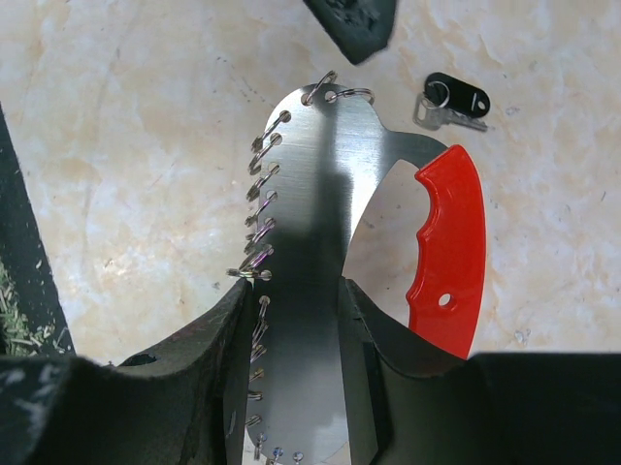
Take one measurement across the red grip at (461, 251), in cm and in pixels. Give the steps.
Real size ≈ 2.5 cm
Edge pixels: (420, 248), (485, 253)
Apparent size = √((485 - 420)² + (253 - 248)²) = 65 px
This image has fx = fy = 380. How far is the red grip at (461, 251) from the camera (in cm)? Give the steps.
Depth = focal length · real size / apparent size = 380 · 2.5 / 65 = 14.6 cm
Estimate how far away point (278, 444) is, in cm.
15.4
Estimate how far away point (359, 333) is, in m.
0.10
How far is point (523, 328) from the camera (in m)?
0.25
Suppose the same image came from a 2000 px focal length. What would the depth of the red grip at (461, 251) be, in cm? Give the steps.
Depth = focal length · real size / apparent size = 2000 · 2.5 / 65 = 76.9 cm
